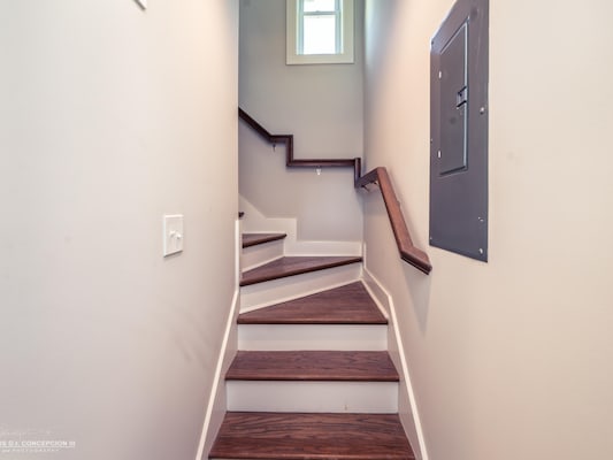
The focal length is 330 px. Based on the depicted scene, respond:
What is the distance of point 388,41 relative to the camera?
1.77 meters

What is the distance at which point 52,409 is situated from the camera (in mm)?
548

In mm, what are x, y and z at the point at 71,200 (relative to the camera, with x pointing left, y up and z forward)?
(409, 51, 586)

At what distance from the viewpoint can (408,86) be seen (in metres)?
1.38

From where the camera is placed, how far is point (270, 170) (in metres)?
2.81

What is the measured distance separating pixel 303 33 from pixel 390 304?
2482mm

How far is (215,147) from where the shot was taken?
142 centimetres

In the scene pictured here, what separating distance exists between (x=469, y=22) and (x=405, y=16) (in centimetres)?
74

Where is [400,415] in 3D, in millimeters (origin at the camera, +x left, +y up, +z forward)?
(-410, -805, 1430)

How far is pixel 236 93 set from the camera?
1.78 m

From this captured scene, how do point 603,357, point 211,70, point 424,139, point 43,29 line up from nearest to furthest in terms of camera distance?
point 603,357 < point 43,29 < point 424,139 < point 211,70

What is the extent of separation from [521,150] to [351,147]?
226cm

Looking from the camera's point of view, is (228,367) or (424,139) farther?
(228,367)

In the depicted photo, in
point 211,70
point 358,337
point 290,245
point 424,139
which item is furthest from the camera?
point 290,245

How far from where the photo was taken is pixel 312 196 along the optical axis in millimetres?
2794

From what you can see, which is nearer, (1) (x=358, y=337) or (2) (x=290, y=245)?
(1) (x=358, y=337)

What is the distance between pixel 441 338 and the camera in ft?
3.37

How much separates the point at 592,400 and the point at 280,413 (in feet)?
4.25

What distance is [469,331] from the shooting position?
2.75 ft

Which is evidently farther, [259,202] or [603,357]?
[259,202]

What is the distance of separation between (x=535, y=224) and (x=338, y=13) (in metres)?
2.97

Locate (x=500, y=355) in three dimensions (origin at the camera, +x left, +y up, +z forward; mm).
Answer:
(-415, -269, 699)

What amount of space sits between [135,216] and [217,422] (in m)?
1.02
